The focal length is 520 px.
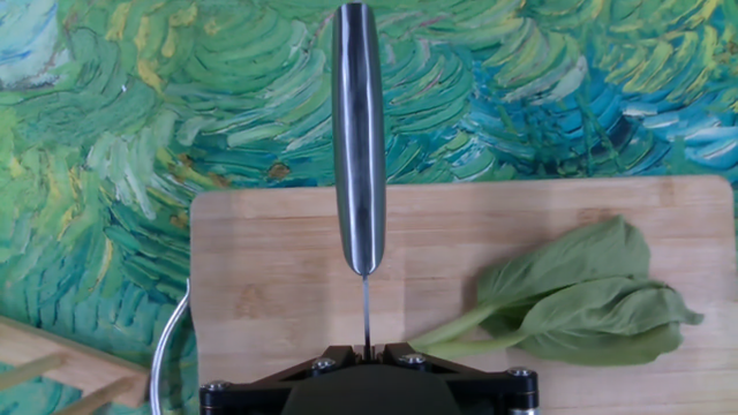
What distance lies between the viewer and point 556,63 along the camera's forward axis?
336 millimetres

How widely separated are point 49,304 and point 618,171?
1.171ft

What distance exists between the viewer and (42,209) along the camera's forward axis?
1.021ft

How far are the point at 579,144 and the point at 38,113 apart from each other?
0.333 metres

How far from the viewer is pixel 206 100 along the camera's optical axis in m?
0.321

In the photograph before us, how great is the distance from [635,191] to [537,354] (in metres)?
0.114

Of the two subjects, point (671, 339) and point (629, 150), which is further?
point (629, 150)

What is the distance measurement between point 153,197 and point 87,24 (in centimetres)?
11.5

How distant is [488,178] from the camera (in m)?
0.326

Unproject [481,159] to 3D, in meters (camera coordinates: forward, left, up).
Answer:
(0.327, -0.067, 0.035)

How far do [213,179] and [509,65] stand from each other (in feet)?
0.652

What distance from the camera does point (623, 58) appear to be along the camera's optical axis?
0.338m

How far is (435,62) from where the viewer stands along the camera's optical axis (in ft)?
1.089

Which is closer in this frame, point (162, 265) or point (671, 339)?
point (671, 339)

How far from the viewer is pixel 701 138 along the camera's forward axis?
1.104 feet

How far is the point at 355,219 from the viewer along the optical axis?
166 mm

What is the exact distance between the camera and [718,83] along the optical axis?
34.0 centimetres

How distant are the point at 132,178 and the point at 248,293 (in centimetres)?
10.1

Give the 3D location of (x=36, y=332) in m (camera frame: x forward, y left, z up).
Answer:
(0.302, 0.195, -0.068)

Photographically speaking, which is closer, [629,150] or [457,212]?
[457,212]

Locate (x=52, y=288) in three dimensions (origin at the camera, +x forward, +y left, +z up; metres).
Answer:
(0.310, 0.191, -0.044)
